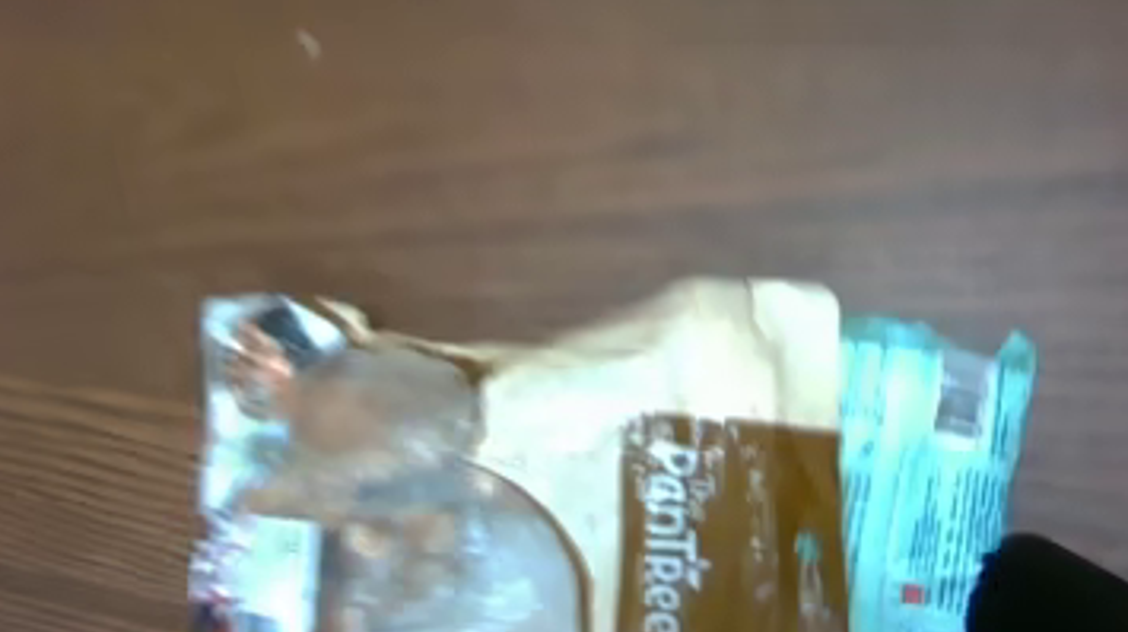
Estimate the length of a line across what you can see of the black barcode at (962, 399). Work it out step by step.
Physical size ≈ 2.4 cm
Edge pixels: (958, 435), (967, 356)
Apparent size = √((967 - 958)² + (435 - 356)²) = 80 px
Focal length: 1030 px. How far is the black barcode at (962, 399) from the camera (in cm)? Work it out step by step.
Distance from the camera = focal length · physical size / apparent size = 1030 · 2.4 / 80 = 30.9 cm
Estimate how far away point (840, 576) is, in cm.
29.4
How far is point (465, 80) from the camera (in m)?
0.413
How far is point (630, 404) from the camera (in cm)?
30.9
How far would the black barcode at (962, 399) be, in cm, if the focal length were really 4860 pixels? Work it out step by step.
Distance from the camera = focal length · physical size / apparent size = 4860 · 2.4 / 80 = 145.8 cm
